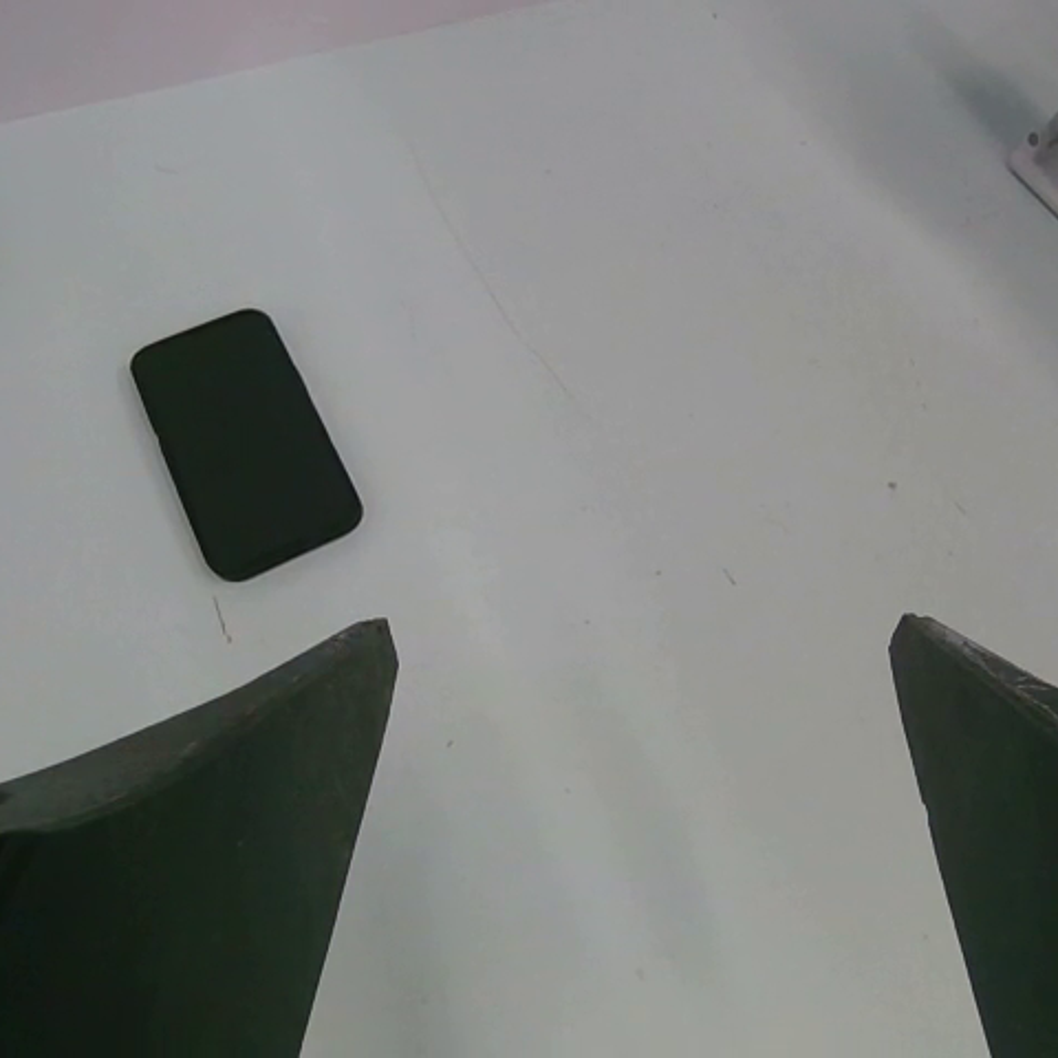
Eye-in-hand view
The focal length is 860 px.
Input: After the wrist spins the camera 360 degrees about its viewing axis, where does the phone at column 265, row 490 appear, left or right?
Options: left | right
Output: left
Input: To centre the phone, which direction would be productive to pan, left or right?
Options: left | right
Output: left
